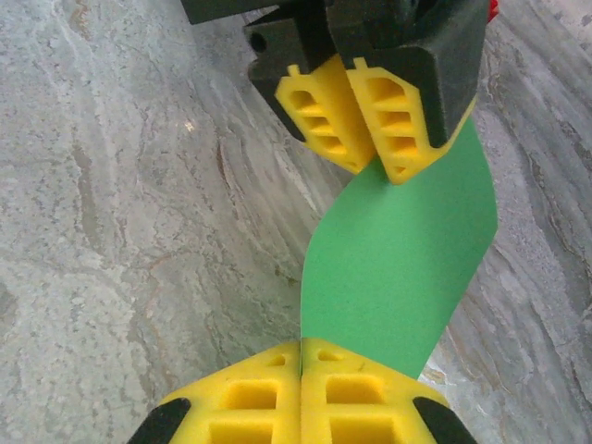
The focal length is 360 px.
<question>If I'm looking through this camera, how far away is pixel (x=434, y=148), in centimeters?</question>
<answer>11.5 centimeters.</answer>
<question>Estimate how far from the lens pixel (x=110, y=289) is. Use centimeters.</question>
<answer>12.9 centimeters.</answer>
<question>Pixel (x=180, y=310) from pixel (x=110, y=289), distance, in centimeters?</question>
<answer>2.6 centimeters.</answer>
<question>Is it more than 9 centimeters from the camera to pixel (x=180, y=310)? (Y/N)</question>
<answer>Y.</answer>
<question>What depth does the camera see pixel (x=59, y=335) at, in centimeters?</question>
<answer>11.8 centimeters.</answer>
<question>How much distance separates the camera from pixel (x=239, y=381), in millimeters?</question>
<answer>71 millimeters.</answer>
